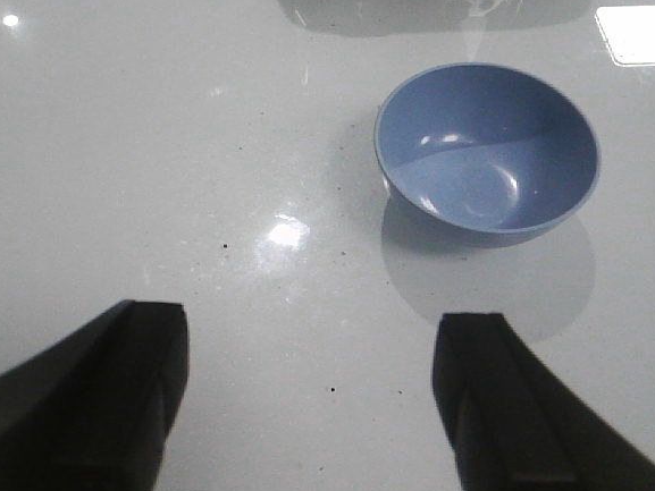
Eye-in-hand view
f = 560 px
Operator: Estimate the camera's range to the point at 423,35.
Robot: 0.461 metres from the camera.
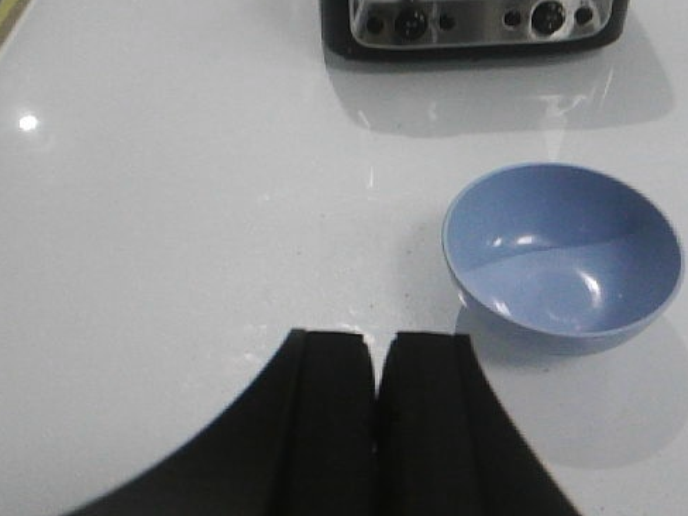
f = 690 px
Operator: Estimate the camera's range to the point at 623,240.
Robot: 0.420 metres from the camera.
